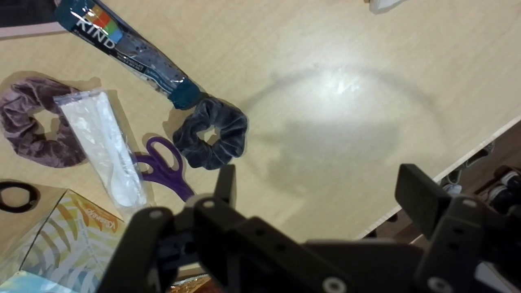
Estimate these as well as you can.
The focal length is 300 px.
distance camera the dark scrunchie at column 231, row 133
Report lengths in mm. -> approx. 401 millimeters
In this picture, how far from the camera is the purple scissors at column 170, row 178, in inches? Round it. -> approx. 17 inches
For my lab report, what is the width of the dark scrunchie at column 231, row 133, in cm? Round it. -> approx. 9 centimeters
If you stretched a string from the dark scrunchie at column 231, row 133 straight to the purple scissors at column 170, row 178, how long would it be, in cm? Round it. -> approx. 11 centimeters
